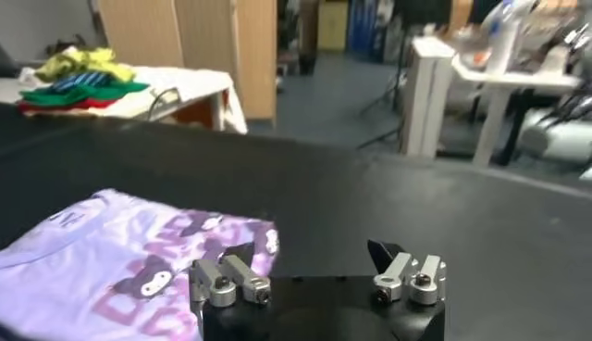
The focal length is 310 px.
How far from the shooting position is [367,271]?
0.811 ft

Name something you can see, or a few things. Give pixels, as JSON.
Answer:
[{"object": "shirt", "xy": [112, 251]}]
